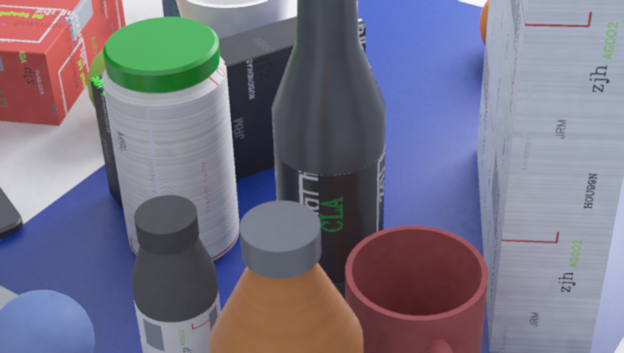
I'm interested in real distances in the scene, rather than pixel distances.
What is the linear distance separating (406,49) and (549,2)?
1.352 feet

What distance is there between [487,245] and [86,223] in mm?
264

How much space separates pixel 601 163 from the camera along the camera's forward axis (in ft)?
1.694

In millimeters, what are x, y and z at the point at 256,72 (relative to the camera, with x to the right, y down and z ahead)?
(-37, -68, 697)

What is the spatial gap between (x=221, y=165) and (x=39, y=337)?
150 mm

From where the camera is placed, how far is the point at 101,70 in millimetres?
757

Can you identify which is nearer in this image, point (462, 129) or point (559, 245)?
point (559, 245)

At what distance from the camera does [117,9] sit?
898 millimetres

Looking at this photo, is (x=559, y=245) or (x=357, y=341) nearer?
(x=357, y=341)

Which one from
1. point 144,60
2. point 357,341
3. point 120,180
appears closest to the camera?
point 357,341

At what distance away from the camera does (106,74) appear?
0.608 metres

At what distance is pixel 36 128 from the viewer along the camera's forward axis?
2.617ft

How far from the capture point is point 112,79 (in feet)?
1.944

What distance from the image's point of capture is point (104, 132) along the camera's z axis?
2.256 ft

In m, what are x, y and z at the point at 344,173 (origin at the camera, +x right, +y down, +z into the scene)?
(0.017, -0.002, 0.547)

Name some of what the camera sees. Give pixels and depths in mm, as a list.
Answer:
- jar [172, 123]: 592 mm

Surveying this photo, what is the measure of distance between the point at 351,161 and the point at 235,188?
0.446 ft

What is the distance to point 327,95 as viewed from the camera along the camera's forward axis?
527 mm
